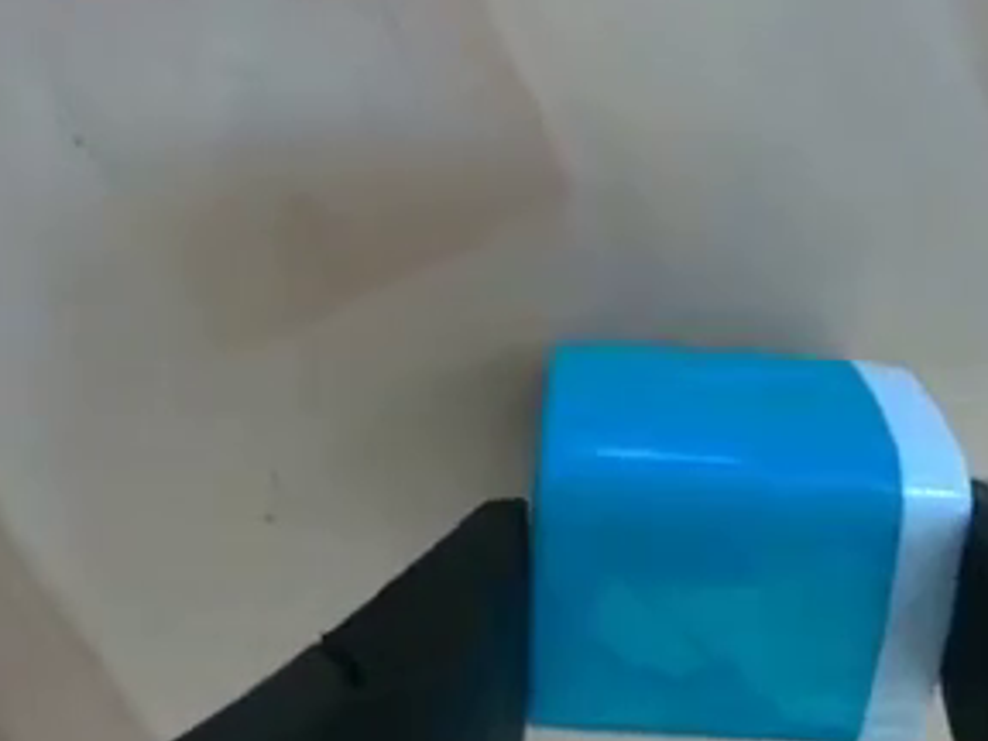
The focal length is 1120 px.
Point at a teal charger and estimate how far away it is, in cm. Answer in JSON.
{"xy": [756, 481], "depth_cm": 9.6}
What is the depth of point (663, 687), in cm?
10.2
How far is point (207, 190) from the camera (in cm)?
11.9
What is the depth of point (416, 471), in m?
0.131
